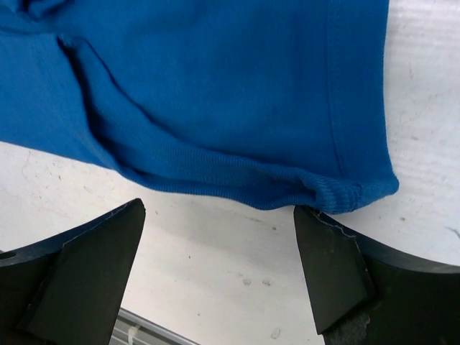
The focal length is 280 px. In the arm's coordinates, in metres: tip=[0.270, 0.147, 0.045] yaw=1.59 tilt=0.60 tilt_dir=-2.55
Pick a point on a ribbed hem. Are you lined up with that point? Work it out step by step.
Ribbed hem: pixel (356, 21)
Spot straight below the gripper: (232, 192)
Error right in the picture ≈ 0.055 m
Error up in the picture ≈ 0.088 m
Picture right, in the arm's axes = (cos(yaw), sin(yaw)) = (cos(1.59), sin(1.59)) = (-0.019, 1.000)
Picture up, in the arm's axes = (-sin(yaw), cos(yaw)) = (-1.000, -0.019)
Move = error right × picture right + error up × picture up = 0.055 × (-0.019, 1.000) + 0.088 × (-1.000, -0.019) = (-0.089, 0.053) m
New position = tip + move = (0.270, 0.147) + (-0.089, 0.053) = (0.181, 0.200) m
Distance to move = √((-0.089)² + 0.053²) = 0.104 m
Lined up (within 0.02 m)? 0.104 ≥ 0.02, so no
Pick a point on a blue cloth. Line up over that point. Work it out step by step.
Blue cloth: pixel (248, 102)
Spot straight below the gripper: (232, 192)
Error right in the picture ≈ 0.008 m
Error up in the picture ≈ 0.052 m
Picture right, in the arm's axes = (cos(yaw), sin(yaw)) = (cos(1.59), sin(1.59)) = (-0.019, 1.000)
Picture up, in the arm's axes = (-sin(yaw), cos(yaw)) = (-1.000, -0.019)
Move = error right × picture right + error up × picture up = 0.008 × (-0.019, 1.000) + 0.052 × (-1.000, -0.019) = (-0.052, 0.007) m
New position = tip + move = (0.270, 0.147) + (-0.052, 0.007) = (0.218, 0.154) m
Distance to move = √((-0.052)² + 0.007²) = 0.052 m
Already lined up (within 0.02 m)? 0.052 ≥ 0.02, so no
